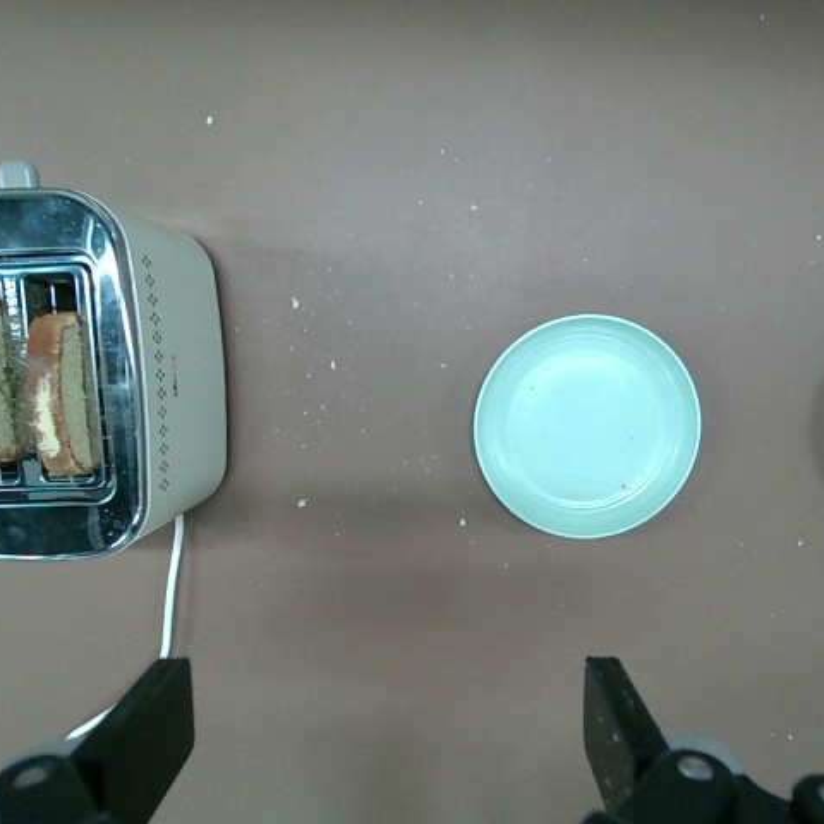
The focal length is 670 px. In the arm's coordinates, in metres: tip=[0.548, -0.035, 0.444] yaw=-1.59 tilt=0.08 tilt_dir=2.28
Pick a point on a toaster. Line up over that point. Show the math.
Toaster: at (24, 244)
Going straight down, the gripper lands at: (449, 419)
Offset right in the picture: about -0.265 m
Offset up in the picture: about 0.142 m
Picture right, in the arm's axes = (cos(yaw), sin(yaw)) = (cos(-1.59), sin(-1.59)) = (-0.019, -1.000)
Picture up, in the arm's axes = (-sin(yaw), cos(yaw)) = (1.000, -0.019)
Move = offset right * picture right + offset up * picture up = -0.265 * (-0.019, -1.000) + 0.142 * (1.000, -0.019) = (0.147, 0.262) m
Target = tip + move = (0.548, -0.035) + (0.147, 0.262) = (0.695, 0.227) m
Length of the move = sqrt(0.147^2 + 0.262^2) = 0.300 m
Lined up already (within 0.02 m)? 0.300 >= 0.02, so no
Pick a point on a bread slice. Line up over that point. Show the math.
Bread slice: at (59, 368)
Going straight down, the gripper lands at: (449, 419)
Offset right in the picture: about -0.225 m
Offset up in the picture: about 0.065 m
Picture right, in the arm's axes = (cos(yaw), sin(yaw)) = (cos(-1.59), sin(-1.59)) = (-0.019, -1.000)
Picture up, in the arm's axes = (-sin(yaw), cos(yaw)) = (1.000, -0.019)
Move = offset right * picture right + offset up * picture up = -0.225 * (-0.019, -1.000) + 0.065 * (1.000, -0.019) = (0.069, 0.224) m
Target = tip + move = (0.548, -0.035) + (0.069, 0.224) = (0.617, 0.189) m
Length of the move = sqrt(0.069^2 + 0.224^2) = 0.234 m
Lined up already (within 0.02 m)? 0.234 >= 0.02, so no
